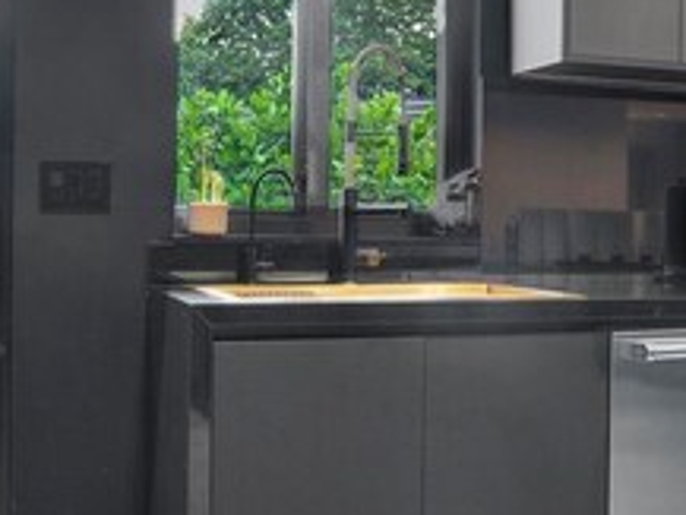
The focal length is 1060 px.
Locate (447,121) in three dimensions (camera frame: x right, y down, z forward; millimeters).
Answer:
(291, -378, 2914)

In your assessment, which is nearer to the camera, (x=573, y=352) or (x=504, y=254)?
(x=573, y=352)

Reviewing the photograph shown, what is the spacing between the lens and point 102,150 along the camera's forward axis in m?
2.55

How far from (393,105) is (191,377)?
111 cm

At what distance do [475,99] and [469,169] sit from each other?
0.63ft

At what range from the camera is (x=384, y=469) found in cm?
212

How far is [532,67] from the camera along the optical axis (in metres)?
2.76

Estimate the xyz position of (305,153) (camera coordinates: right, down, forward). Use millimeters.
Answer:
(-98, -280, 2822)

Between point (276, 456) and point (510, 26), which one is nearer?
point (276, 456)

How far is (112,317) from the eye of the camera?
2.56 m

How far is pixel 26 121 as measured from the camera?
249 cm

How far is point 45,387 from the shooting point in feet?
8.28

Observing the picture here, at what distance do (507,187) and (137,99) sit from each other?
3.34 ft

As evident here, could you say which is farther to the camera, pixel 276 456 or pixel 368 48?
pixel 368 48

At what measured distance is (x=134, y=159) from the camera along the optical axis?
2.57m

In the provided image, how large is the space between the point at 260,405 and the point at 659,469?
916 millimetres

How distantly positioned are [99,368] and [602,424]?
3.86 feet

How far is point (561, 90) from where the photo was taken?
9.61 ft

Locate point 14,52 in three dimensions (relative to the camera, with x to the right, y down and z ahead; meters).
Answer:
(-0.77, -0.48, 2.50)

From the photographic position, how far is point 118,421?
2.58 meters

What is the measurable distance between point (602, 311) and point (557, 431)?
27 cm
